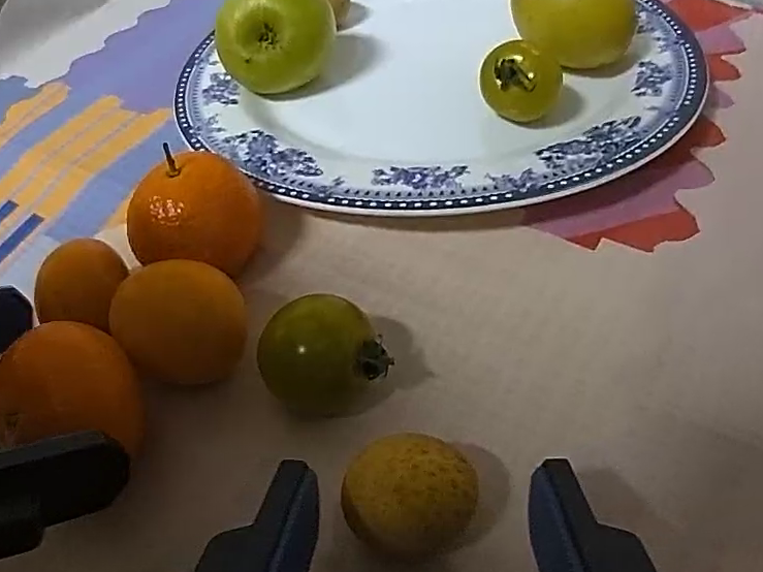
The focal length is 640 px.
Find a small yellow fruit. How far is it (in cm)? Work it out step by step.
Location: (410, 494)
Edges: (341, 497), (480, 497)
Apparent size = 480 - 341 = 139 px
Real size ≈ 2.8 cm
Depth = focal length * real size / apparent size = 640 * 2.8 / 139 = 12.9 cm
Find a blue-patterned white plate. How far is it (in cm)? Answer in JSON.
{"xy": [415, 132], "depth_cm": 22.1}
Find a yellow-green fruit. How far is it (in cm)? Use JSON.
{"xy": [572, 10], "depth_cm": 21.3}
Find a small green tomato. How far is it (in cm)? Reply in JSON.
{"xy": [520, 81], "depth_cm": 20.3}
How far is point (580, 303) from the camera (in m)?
0.17
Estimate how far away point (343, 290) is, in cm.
17.9
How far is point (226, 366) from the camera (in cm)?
15.1
